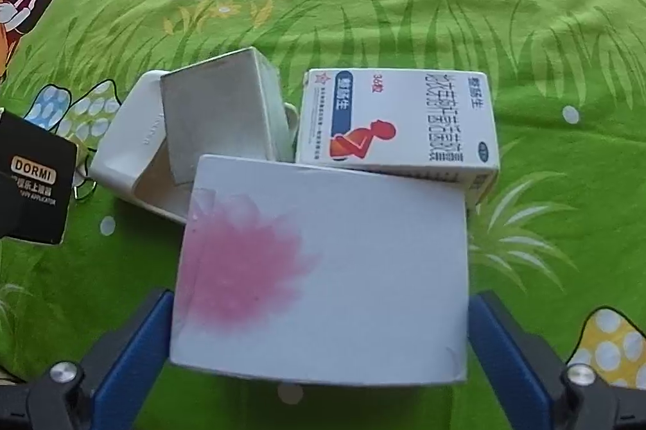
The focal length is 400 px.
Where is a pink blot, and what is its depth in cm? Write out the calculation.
Position in the image: (244, 264)
Opposite edges: (179, 259), (308, 274)
Size in the image = sqrt((308 - 179)**2 + (274 - 259)**2) = 130 px
Real size ~ 3.8 cm
Distance from the camera = focal length * real size / size in the image = 400 * 3.8 / 130 = 11.7 cm
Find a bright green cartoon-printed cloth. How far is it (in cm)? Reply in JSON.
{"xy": [640, 24], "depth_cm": 19.0}
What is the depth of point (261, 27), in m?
0.208
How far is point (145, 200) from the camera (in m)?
0.151
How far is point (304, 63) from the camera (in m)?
0.194
